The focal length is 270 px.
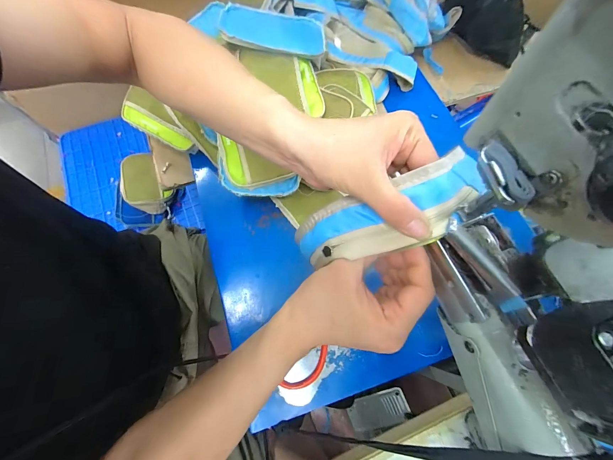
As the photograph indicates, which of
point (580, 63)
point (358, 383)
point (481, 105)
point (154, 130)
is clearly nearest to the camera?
point (580, 63)

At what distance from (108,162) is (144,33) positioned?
0.826 metres

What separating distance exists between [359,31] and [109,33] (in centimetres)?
54.4

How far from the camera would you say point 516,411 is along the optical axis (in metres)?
0.191

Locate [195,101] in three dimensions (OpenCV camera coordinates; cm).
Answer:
(-11.0, -12.7, 26.4)

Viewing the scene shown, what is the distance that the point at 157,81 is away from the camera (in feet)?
0.880

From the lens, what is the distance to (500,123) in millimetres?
129

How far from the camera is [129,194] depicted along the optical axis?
2.567 ft

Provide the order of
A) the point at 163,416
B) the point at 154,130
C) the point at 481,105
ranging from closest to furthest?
the point at 163,416
the point at 154,130
the point at 481,105

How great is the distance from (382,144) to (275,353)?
0.191m

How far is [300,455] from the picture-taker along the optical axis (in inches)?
18.53

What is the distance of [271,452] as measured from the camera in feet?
1.495

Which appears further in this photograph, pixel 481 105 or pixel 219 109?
pixel 481 105

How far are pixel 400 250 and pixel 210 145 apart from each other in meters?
0.408

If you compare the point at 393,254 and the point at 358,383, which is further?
the point at 358,383

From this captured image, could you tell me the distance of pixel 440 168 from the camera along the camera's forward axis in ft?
0.663

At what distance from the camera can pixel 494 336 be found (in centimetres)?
19.3

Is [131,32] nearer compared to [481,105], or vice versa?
[131,32]

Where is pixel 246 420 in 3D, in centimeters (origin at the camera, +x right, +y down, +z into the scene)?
(-5.3, 16.9, 23.8)

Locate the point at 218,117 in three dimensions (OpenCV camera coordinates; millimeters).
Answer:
(-86, -109, 260)

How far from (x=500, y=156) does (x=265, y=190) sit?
14.95 inches

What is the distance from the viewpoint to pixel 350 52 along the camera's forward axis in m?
0.593

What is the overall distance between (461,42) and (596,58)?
0.836 meters
